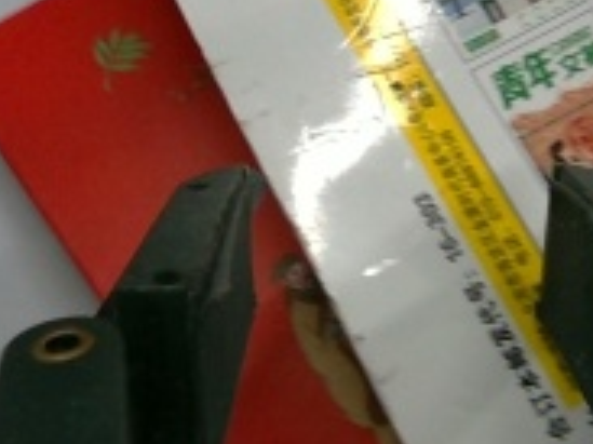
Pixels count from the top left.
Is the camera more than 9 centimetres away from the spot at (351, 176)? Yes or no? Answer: yes
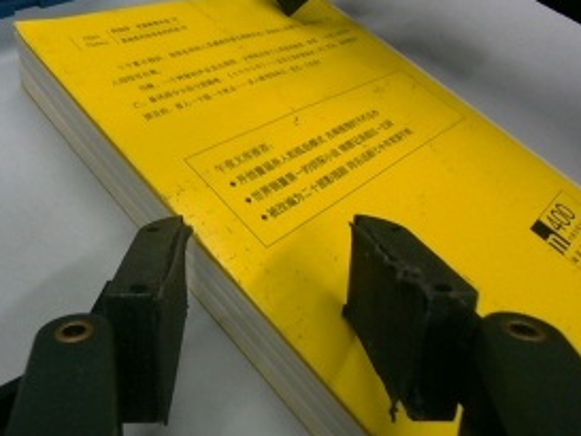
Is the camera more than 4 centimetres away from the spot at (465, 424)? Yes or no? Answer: yes
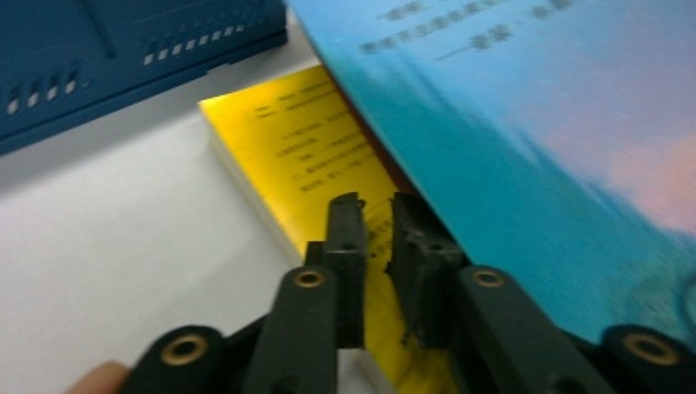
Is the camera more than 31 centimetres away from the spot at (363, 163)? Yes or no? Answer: no
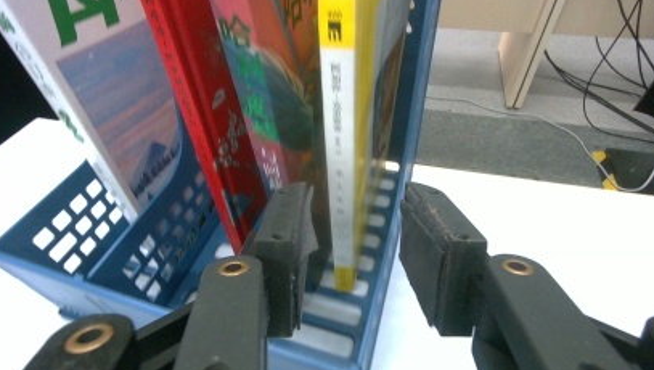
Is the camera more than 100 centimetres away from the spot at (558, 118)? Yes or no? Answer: yes
